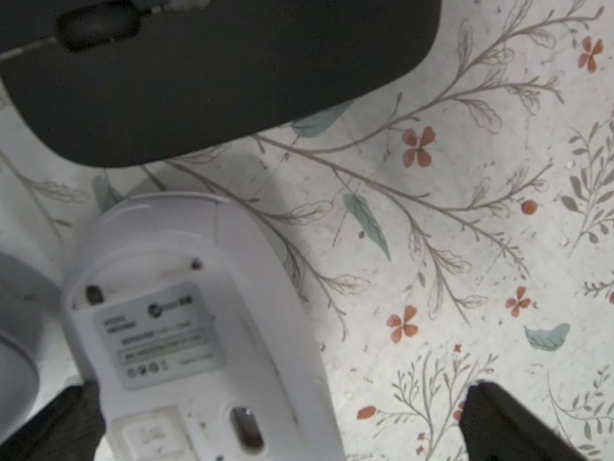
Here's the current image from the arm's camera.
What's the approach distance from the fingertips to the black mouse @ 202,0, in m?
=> It's 0.024 metres.
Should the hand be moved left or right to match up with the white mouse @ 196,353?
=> I'd say left.
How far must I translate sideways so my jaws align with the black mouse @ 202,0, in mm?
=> Probably 15 millimetres left.
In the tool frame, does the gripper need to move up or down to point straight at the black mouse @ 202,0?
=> Go up.
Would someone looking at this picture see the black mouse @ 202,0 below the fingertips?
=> No.
